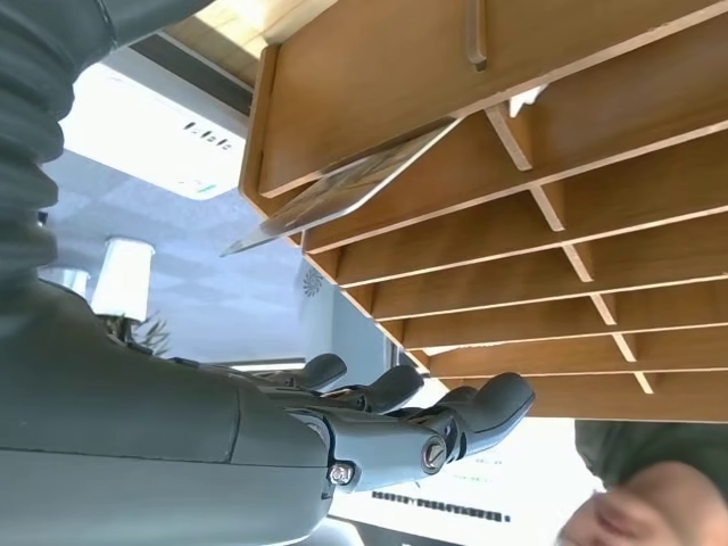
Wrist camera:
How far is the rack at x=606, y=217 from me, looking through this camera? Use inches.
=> approx. 5.8 in
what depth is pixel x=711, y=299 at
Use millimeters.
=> approx. 168 mm
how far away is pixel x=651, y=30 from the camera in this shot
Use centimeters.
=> approx. 10.0 cm
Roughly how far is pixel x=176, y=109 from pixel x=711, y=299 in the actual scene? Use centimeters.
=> approx. 21.6 cm
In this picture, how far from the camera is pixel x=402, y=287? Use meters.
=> approx. 0.238 m
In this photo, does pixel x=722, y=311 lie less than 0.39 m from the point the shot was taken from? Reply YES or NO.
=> YES
